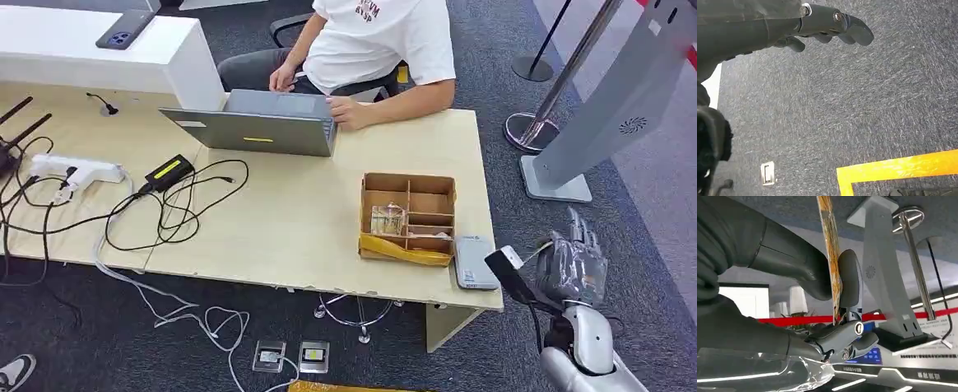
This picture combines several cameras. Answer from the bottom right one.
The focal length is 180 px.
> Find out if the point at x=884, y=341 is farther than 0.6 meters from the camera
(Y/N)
Y
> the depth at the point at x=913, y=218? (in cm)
about 149.8 centimeters
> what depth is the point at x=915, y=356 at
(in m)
about 5.307 meters
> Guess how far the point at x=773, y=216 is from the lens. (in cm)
about 131.6 centimeters
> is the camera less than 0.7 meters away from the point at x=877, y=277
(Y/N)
N
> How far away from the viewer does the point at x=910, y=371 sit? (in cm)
about 541.0 centimeters
